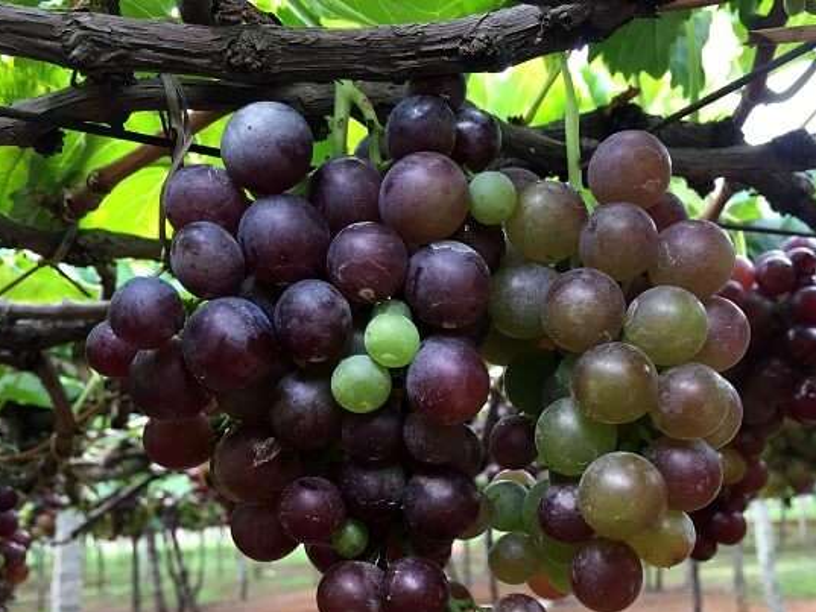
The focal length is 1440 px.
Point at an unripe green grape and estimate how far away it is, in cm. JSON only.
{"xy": [570, 438], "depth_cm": 37.7}
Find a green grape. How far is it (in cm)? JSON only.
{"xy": [622, 495], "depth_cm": 35.6}
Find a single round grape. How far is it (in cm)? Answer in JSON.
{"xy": [231, 345], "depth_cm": 35.8}
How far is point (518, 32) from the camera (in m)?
0.389
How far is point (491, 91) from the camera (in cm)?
82.0
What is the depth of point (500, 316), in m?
0.396
